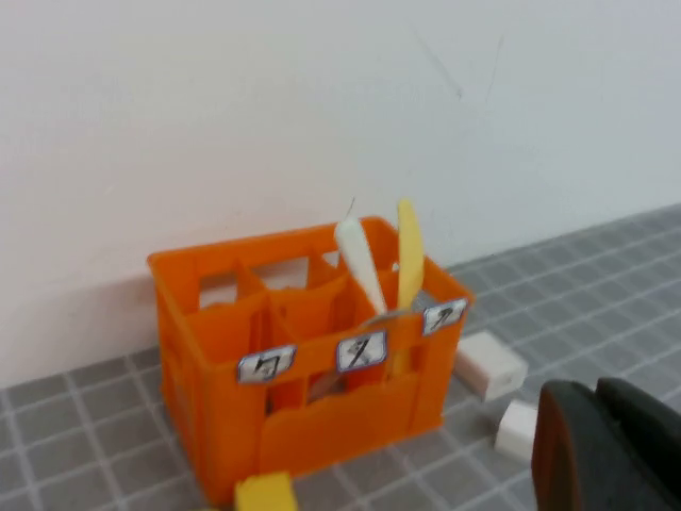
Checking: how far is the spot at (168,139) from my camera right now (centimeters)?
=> 49.4 cm
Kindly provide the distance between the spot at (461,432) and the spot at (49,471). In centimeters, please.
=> 31.4 cm
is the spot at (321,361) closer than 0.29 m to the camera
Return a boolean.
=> false
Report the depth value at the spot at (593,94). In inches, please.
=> 28.5 in
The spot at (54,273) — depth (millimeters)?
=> 506 mm
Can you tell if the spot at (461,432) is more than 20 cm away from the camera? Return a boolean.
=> true
